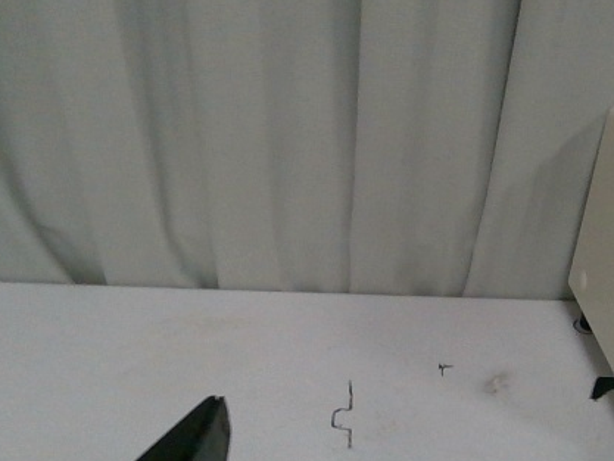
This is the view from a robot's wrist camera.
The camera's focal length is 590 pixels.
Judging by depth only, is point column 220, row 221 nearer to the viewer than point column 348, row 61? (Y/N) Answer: N.
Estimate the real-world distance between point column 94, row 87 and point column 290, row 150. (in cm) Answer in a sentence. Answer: Taking depth into account, point column 94, row 87 and point column 290, row 150 are 16.2 centimeters apart.
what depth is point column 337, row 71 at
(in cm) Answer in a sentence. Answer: Along the camera's viewing axis, point column 337, row 71 is 46.9 centimeters out.
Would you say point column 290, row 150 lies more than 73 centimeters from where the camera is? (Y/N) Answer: N.
